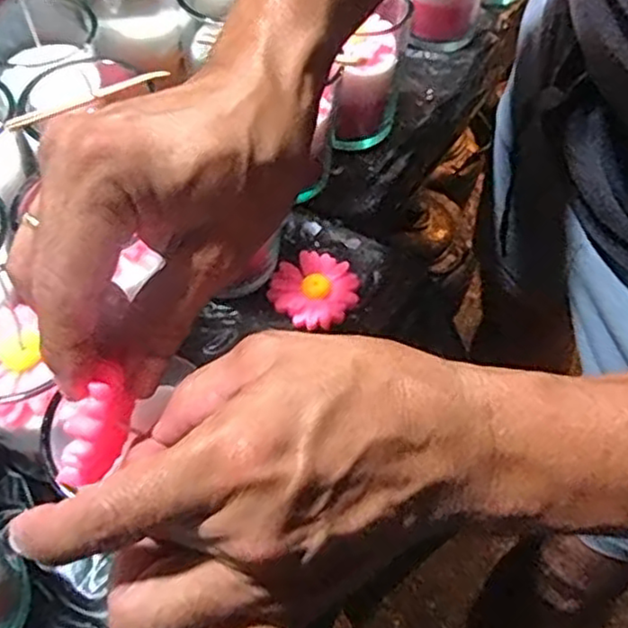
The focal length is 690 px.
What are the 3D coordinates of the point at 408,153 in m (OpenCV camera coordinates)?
(0.067, -0.115, 0.490)

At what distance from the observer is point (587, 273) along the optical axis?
0.485 meters

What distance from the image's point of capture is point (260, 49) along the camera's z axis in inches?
10.37

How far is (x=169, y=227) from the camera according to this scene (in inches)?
9.35

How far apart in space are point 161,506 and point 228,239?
0.313 feet

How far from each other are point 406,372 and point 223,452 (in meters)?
0.067

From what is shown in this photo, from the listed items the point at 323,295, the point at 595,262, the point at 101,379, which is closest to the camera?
the point at 101,379

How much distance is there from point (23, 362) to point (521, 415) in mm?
210

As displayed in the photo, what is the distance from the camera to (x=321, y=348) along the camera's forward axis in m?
0.229

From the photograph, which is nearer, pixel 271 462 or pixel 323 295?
pixel 271 462

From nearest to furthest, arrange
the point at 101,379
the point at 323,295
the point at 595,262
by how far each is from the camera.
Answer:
the point at 101,379
the point at 323,295
the point at 595,262

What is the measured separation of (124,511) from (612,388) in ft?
0.533

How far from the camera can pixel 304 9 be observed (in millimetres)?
269

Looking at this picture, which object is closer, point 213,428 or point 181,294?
point 213,428

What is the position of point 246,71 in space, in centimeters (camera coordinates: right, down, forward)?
(-2.5, -9.2, 26.0)

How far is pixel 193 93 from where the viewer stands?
252 mm

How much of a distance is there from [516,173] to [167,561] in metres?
0.401

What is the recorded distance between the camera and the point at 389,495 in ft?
0.705

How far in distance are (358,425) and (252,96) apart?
0.125 meters

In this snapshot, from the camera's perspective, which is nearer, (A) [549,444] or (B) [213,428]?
(B) [213,428]

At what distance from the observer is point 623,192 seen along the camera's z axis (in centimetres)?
41.9

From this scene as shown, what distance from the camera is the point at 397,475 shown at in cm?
21.7

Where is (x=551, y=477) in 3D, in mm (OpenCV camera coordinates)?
(77, 53, 226)
